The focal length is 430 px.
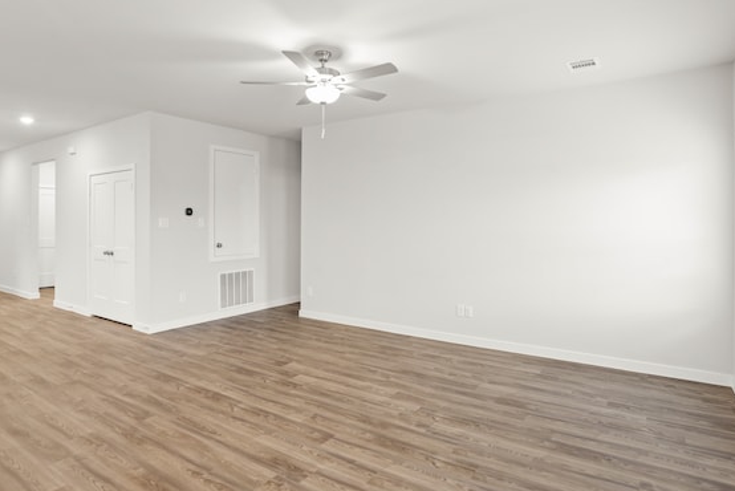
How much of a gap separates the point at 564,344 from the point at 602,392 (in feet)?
2.80

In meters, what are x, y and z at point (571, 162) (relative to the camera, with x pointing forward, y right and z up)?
(4.26, 2.02, 0.82)

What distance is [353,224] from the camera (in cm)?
573

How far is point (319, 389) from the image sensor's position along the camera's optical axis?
3572 mm

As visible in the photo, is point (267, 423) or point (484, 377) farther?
point (484, 377)

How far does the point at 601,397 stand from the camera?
342 centimetres

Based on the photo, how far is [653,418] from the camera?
3.05 meters

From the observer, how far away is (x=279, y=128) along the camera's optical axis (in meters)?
6.08

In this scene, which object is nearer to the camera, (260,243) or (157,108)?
(157,108)

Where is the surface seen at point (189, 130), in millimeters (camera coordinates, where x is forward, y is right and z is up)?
(5613, -2320, 1496)

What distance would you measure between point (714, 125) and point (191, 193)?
5641 mm

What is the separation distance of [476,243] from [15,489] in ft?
13.6

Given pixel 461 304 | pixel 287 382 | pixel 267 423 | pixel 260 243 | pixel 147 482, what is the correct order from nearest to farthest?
1. pixel 147 482
2. pixel 267 423
3. pixel 287 382
4. pixel 461 304
5. pixel 260 243

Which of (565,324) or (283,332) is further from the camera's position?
(283,332)

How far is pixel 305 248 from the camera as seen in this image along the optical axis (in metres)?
6.19

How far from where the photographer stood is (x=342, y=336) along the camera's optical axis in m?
5.24

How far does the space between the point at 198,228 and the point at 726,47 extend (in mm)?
5725

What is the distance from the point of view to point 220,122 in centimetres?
577

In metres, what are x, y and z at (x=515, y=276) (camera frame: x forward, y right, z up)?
(4.60, 1.57, -0.33)

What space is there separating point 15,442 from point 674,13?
4.92m

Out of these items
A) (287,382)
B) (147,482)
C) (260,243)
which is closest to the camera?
(147,482)

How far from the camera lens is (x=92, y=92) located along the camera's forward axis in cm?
441

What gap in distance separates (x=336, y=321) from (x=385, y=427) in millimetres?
3059
